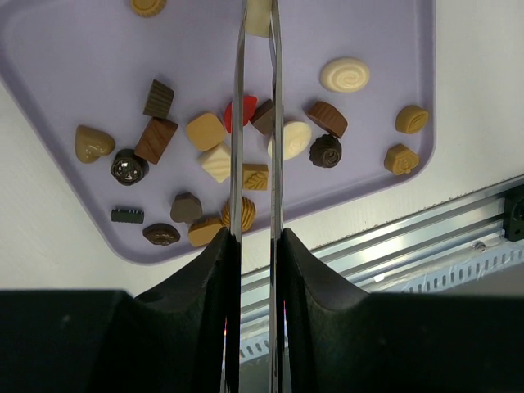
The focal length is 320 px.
### Pulling the lilac tray at pixel 80,61 toward the side edge of the photo it's closest to: left or right?
1. right
2. left
2.

### Is the claim 'the lilac tray at pixel 80,61 is not on the left side of the photo' correct?
1. no
2. yes
1.

